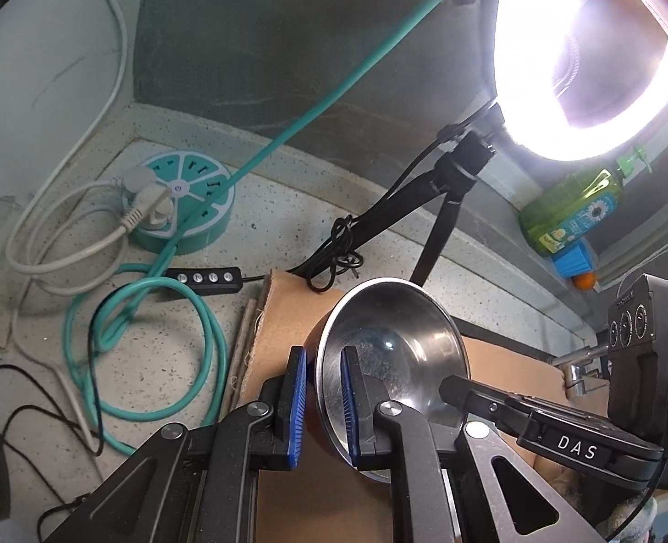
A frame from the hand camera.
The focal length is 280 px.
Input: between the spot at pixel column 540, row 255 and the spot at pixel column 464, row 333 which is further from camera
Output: the spot at pixel column 540, row 255
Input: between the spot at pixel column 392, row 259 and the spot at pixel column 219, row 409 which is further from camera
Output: the spot at pixel column 392, row 259
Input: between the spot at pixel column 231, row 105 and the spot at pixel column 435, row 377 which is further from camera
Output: the spot at pixel column 231, row 105
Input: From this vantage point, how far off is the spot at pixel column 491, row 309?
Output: 0.402 m
